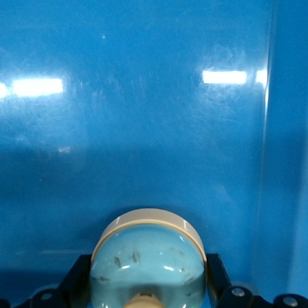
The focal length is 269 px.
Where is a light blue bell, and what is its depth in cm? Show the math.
Pixel: (148, 249)
Opposite edges: (90, 270), (207, 270)
Apparent span = 207 - 90 = 117 px
Actual span ≈ 5.6 cm
Distance = focal length * actual span / apparent span = 269 * 5.6 / 117 = 12.9 cm
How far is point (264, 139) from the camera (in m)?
0.152
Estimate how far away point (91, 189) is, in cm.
16.0
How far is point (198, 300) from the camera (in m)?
0.126
